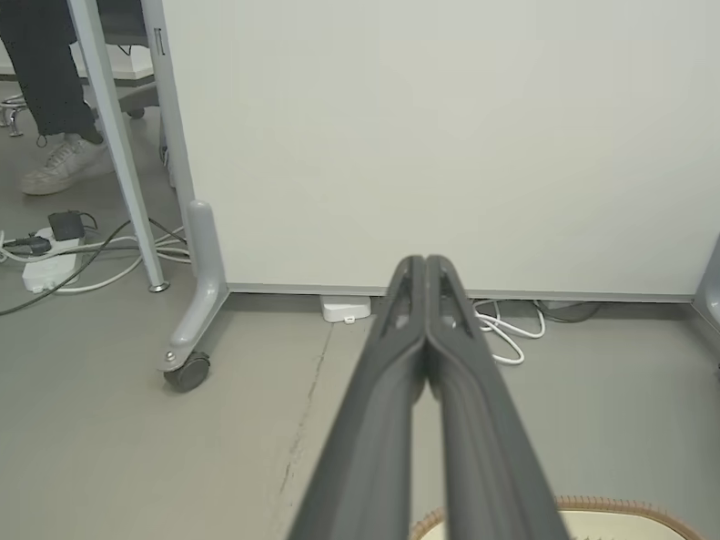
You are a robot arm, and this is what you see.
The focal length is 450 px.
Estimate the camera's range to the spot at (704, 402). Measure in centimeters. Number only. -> 67.5
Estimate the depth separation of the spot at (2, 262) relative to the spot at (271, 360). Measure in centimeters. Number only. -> 28.2
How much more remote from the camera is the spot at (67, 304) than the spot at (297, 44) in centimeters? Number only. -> 33.5
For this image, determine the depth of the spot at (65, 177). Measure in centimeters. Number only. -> 148.7
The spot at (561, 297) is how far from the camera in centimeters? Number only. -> 82.2
